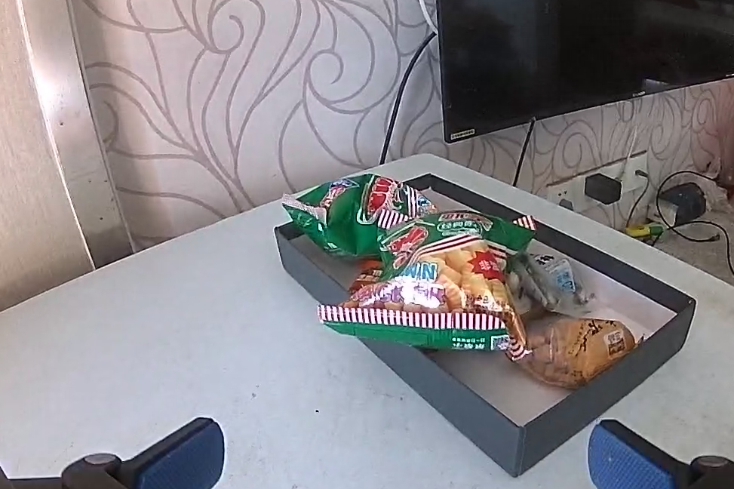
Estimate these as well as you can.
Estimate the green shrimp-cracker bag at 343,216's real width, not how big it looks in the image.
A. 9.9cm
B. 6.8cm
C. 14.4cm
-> B. 6.8cm
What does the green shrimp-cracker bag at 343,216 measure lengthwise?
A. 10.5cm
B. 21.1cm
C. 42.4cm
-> A. 10.5cm
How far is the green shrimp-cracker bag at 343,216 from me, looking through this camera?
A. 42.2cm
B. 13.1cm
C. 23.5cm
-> A. 42.2cm
